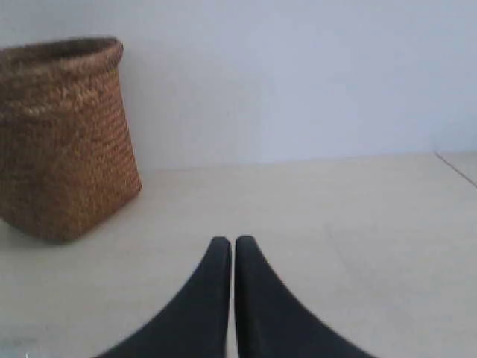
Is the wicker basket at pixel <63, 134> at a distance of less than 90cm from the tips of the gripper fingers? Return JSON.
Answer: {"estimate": true}
